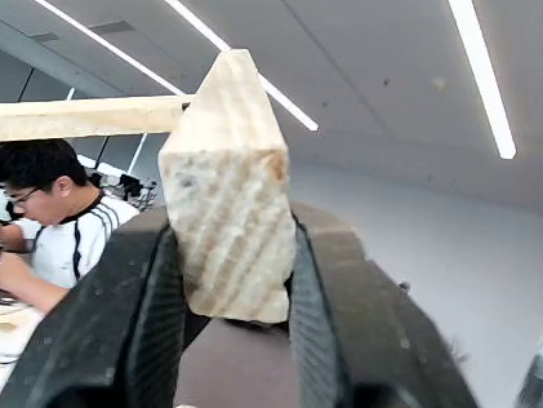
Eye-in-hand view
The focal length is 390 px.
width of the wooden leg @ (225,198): 2.5 cm
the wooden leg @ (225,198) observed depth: 7.8 cm
